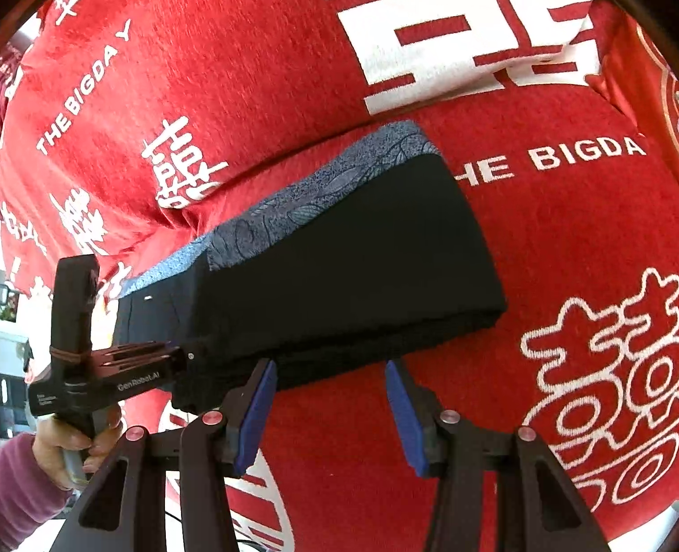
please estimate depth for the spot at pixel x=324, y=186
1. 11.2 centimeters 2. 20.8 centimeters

2. 20.8 centimeters

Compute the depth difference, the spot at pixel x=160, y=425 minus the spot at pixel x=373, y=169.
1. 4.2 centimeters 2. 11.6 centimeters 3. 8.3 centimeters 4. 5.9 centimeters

2. 11.6 centimeters

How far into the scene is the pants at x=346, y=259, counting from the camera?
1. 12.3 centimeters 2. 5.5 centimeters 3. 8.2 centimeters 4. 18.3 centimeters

4. 18.3 centimeters

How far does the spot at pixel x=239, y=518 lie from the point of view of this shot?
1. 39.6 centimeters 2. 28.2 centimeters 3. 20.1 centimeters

3. 20.1 centimeters

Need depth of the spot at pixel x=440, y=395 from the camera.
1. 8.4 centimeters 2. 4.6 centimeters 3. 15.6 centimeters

3. 15.6 centimeters

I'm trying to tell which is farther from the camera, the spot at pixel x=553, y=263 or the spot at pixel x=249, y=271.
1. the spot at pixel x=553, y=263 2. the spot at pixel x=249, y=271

2. the spot at pixel x=249, y=271

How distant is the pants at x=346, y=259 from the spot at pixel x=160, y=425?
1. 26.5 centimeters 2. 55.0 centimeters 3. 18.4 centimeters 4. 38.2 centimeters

4. 38.2 centimeters

